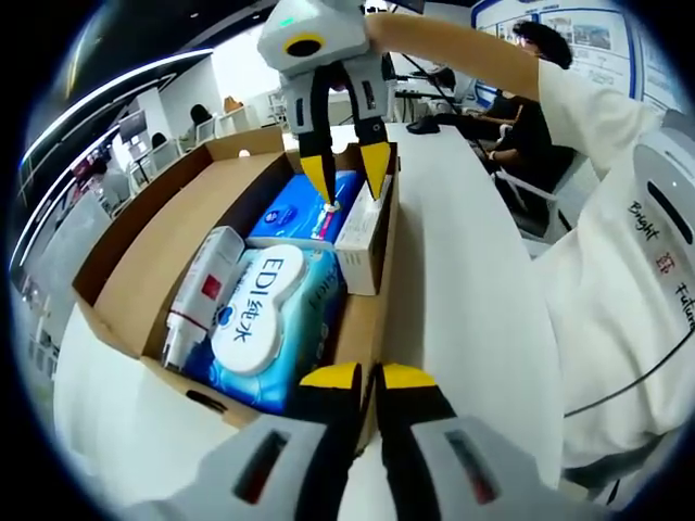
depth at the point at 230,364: 12.1 cm
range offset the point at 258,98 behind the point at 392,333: 289.5 cm
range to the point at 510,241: 25.5 cm
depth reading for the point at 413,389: 7.7 cm
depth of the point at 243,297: 15.4 cm
